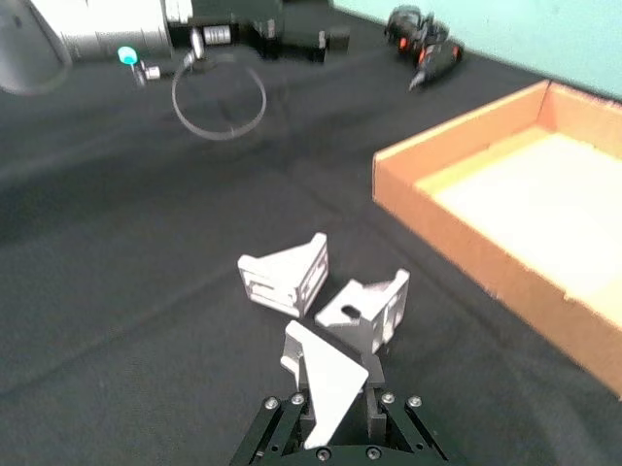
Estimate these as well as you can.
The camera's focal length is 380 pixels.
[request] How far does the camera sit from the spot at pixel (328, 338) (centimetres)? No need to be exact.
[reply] 22 centimetres.
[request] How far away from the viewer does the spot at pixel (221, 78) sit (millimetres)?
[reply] 505 millimetres.
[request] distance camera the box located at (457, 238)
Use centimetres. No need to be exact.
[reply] 24 centimetres.
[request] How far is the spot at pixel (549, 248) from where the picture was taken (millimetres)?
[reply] 259 millimetres.
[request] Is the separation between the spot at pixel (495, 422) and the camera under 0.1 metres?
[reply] No.
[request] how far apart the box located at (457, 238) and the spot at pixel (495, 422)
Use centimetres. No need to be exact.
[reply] 11 centimetres.
